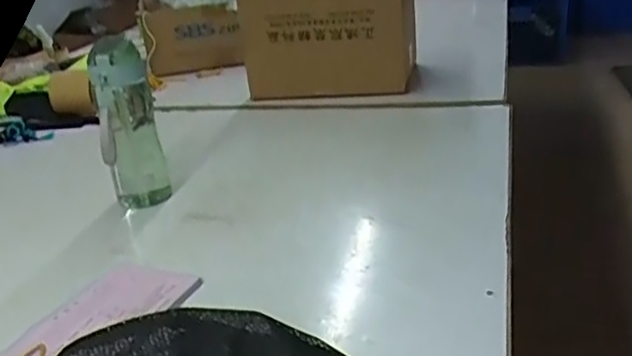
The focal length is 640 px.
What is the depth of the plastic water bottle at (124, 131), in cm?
78.1
